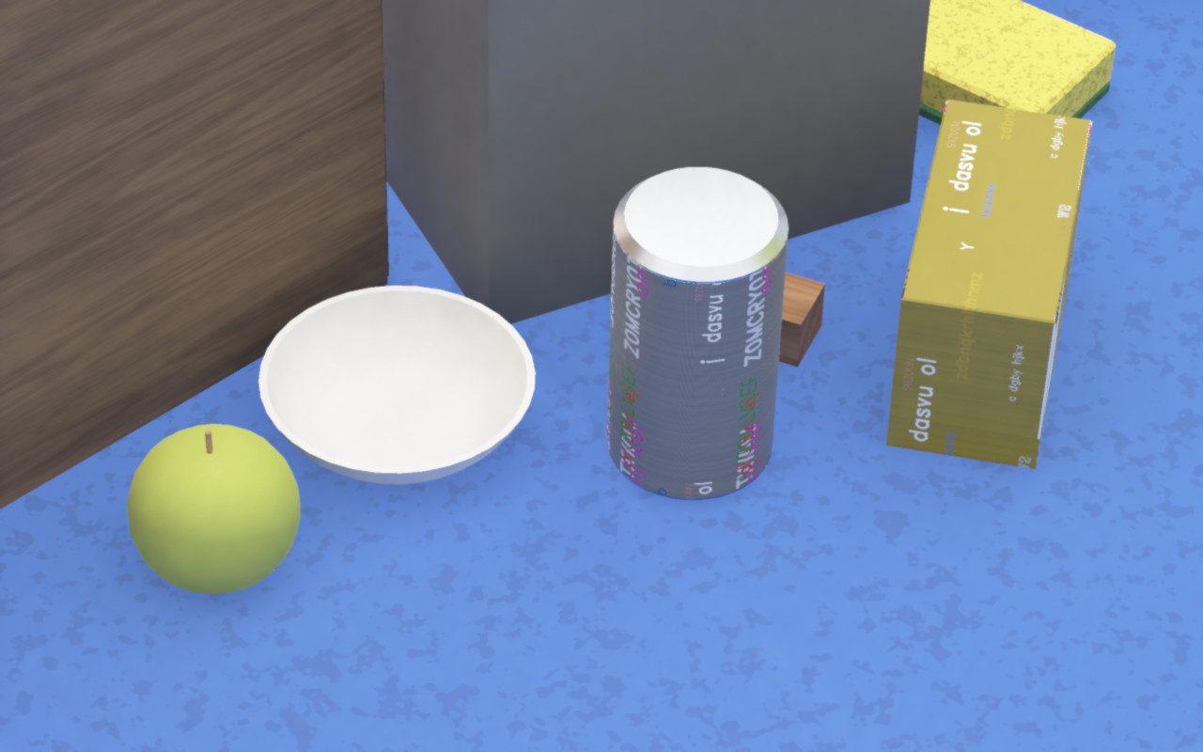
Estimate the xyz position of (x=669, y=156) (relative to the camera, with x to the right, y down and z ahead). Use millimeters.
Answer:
(28, -90, 1464)

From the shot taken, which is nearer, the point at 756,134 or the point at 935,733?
the point at 935,733

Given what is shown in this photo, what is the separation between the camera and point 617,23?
140.4 centimetres

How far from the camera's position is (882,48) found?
148.0 centimetres

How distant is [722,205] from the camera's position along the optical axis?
135.4 cm

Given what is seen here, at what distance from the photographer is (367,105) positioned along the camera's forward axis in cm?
143.0

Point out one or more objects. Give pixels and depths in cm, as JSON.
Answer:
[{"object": "box", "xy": [988, 284], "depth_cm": 138.8}]

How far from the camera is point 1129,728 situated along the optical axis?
1327mm

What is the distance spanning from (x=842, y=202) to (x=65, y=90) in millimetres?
376

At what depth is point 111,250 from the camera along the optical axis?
4.480 feet

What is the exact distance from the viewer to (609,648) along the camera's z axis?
135.1 centimetres

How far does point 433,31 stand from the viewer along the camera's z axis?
143.6 centimetres

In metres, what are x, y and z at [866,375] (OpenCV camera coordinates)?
(0.108, 0.000, 1.466)

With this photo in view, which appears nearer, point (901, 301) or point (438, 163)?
point (901, 301)

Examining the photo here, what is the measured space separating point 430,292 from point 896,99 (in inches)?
8.47

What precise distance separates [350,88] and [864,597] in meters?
0.285

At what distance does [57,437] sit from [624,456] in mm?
222

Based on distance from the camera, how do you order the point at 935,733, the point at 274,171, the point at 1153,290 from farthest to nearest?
the point at 1153,290, the point at 274,171, the point at 935,733
